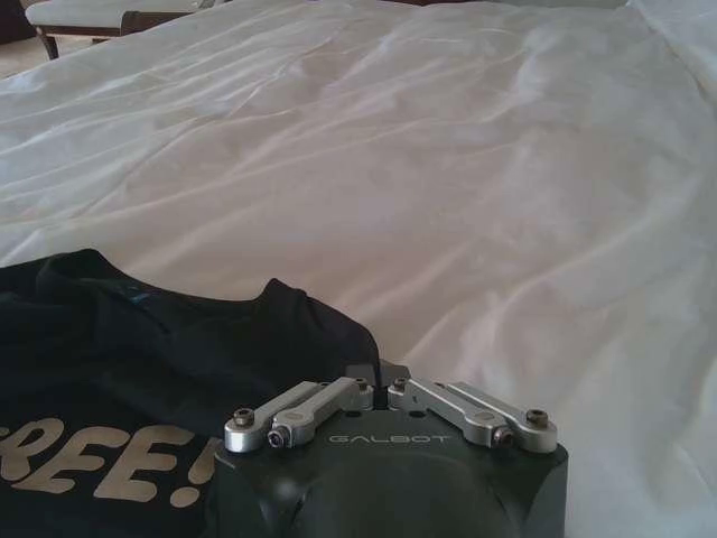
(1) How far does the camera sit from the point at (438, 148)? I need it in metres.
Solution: 0.49 metres
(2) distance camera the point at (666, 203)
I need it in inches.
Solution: 15 inches
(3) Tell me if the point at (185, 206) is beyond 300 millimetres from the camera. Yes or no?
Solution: yes
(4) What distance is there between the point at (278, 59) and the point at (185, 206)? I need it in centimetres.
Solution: 48 centimetres
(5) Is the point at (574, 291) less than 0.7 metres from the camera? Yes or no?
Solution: yes
